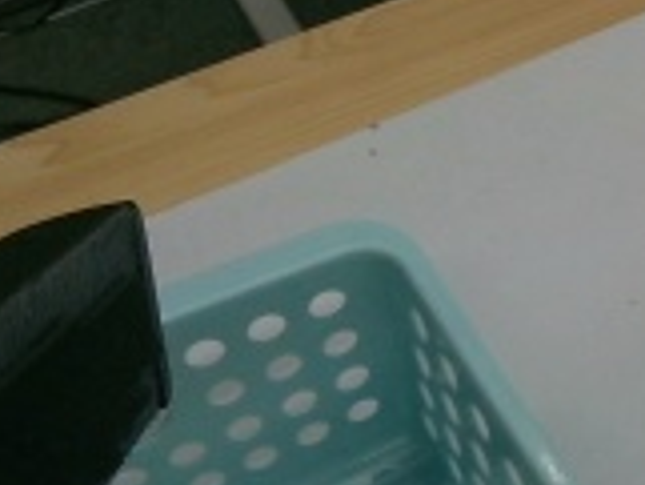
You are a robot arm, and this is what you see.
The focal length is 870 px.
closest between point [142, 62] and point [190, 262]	point [190, 262]
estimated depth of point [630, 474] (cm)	23.7
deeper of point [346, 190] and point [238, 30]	point [238, 30]
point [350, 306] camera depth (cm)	21.8
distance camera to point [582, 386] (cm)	26.0
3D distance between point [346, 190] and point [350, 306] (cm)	12.4
